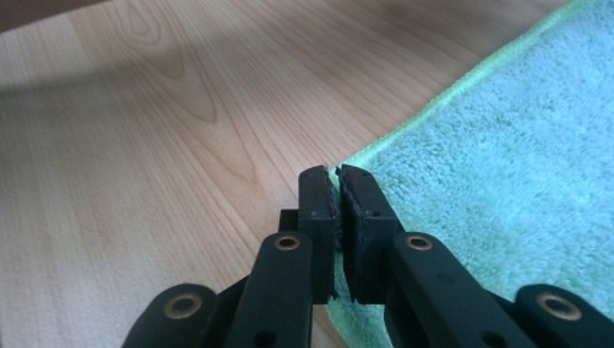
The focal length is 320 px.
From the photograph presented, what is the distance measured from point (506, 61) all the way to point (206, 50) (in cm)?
15.5

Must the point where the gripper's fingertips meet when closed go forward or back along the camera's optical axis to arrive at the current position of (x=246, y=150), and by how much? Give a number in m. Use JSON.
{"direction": "forward", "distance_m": 0.026}

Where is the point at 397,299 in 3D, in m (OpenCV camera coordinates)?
(0.020, 0.027, 0.067)

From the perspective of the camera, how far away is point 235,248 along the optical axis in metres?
0.115

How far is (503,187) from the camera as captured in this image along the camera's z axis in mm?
96

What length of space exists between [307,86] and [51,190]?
123mm

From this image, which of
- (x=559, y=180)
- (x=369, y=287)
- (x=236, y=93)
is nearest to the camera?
(x=369, y=287)

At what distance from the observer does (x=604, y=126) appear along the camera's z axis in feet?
0.361

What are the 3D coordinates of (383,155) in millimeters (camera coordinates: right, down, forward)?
(27, -6, 112)

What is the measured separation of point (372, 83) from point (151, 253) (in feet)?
0.403

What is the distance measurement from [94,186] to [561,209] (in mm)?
170

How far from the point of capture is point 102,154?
0.467 ft

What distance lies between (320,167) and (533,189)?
0.216 feet

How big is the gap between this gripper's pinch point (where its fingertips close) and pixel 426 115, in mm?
51

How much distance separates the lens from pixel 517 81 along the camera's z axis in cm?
13.4

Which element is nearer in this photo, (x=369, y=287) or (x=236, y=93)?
(x=369, y=287)

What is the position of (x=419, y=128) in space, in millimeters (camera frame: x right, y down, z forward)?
(43, -17, 119)

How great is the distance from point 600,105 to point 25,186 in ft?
0.777

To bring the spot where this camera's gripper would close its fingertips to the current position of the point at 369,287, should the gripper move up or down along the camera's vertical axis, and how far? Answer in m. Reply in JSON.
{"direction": "down", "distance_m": 0.021}

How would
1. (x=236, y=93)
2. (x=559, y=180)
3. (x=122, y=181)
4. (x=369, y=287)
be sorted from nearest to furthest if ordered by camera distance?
1. (x=369, y=287)
2. (x=559, y=180)
3. (x=122, y=181)
4. (x=236, y=93)

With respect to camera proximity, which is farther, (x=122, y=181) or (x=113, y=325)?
(x=122, y=181)

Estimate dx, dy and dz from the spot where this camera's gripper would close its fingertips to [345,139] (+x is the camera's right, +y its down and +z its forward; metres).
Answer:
(0.008, -0.021, 0.026)

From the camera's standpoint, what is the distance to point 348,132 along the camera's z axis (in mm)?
140

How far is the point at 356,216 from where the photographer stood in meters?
0.076

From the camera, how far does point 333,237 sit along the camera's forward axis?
7.6 cm

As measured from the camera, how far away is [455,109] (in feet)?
0.406

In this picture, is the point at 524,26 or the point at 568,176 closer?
the point at 568,176
